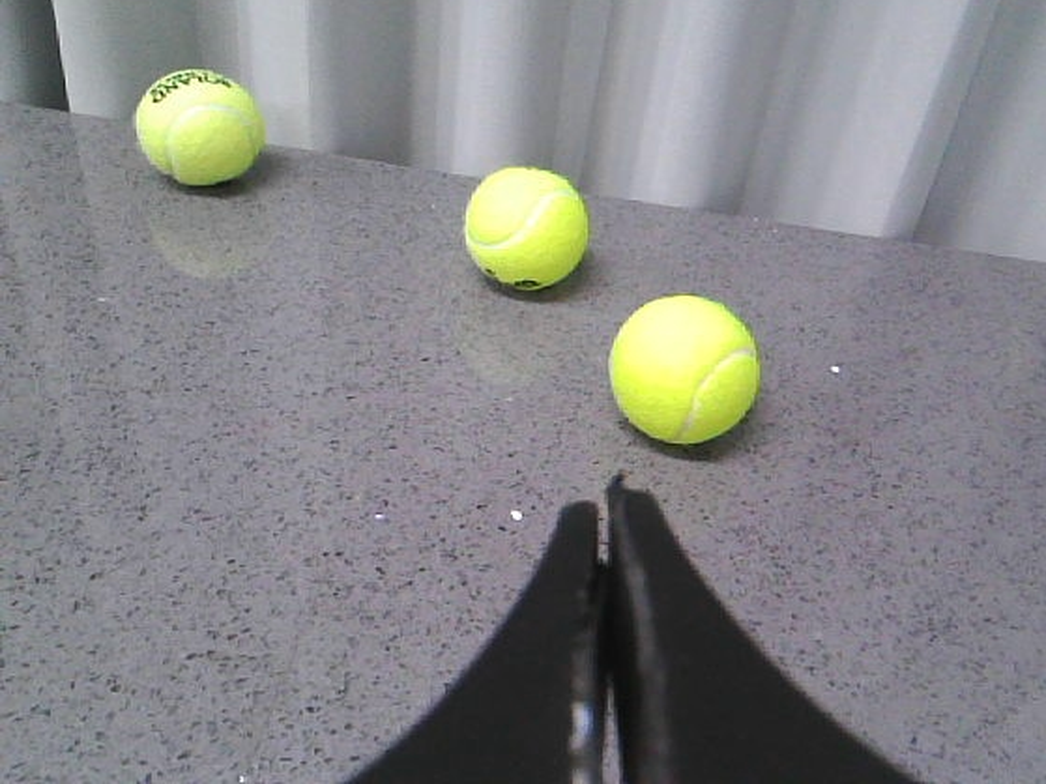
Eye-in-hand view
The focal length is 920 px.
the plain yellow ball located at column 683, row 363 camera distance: 387 mm
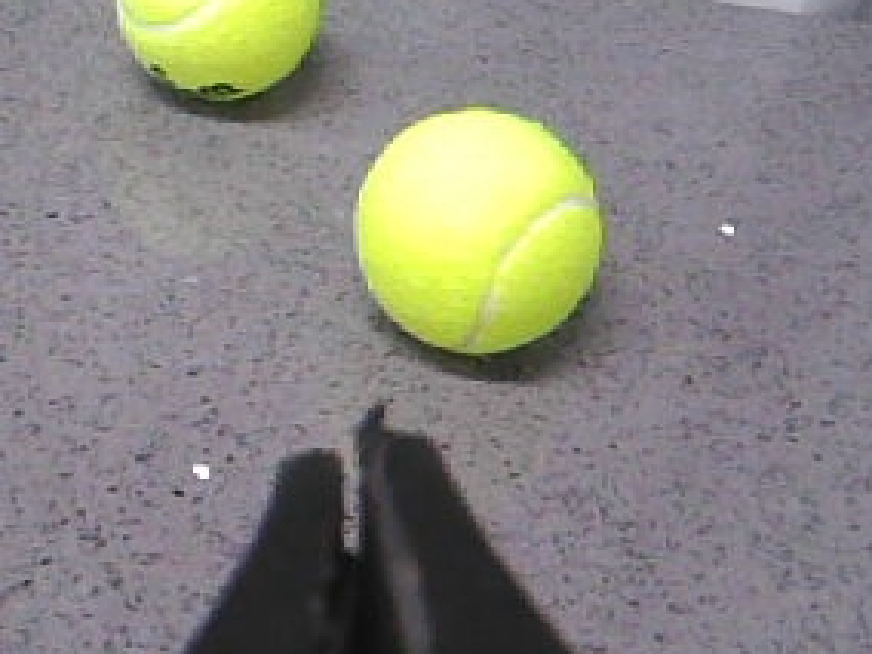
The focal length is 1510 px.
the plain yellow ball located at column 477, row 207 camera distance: 387 mm
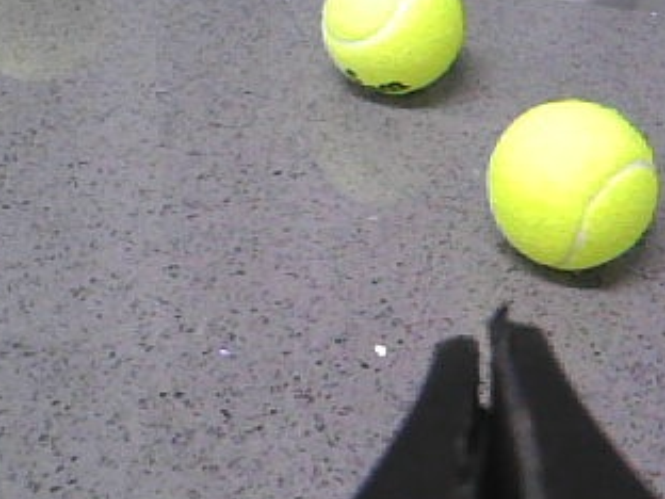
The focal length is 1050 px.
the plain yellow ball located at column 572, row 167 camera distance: 389 mm
